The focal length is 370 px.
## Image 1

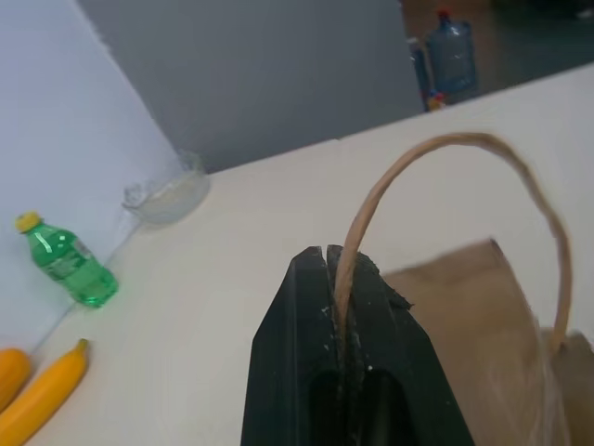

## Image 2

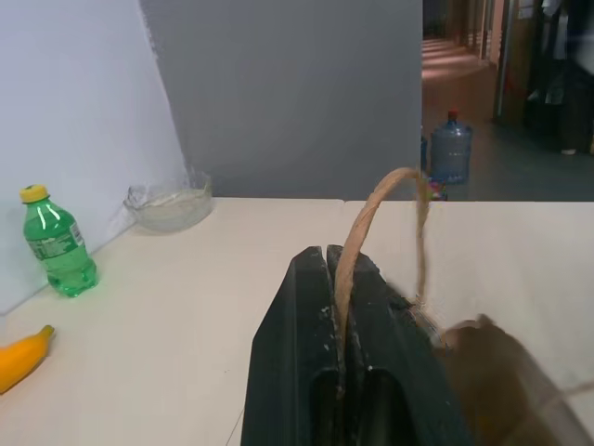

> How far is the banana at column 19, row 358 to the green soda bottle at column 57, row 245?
About 0.156 m.
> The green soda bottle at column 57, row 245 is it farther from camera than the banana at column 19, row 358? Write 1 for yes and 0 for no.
1
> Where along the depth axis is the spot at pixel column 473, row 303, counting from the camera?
About 0.401 m.
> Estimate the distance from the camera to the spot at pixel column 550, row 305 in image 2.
About 0.385 m.
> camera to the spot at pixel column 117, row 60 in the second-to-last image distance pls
About 0.734 m.
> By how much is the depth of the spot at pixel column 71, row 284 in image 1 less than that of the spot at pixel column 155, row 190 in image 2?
0.257 m.
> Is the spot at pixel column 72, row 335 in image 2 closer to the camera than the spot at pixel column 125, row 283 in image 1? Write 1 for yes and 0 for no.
1
